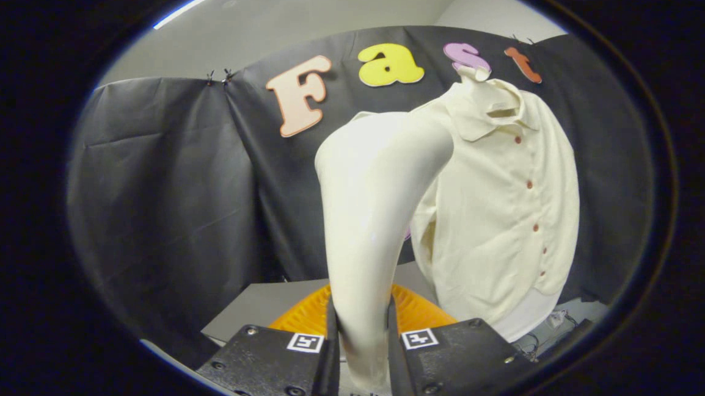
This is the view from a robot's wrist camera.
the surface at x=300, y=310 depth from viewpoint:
9.4 cm
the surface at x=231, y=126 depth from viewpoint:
61.2 cm
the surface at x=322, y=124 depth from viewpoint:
61.1 cm
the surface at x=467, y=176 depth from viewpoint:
28.3 cm
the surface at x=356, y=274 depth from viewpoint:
10.0 cm
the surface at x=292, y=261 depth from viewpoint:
67.4 cm
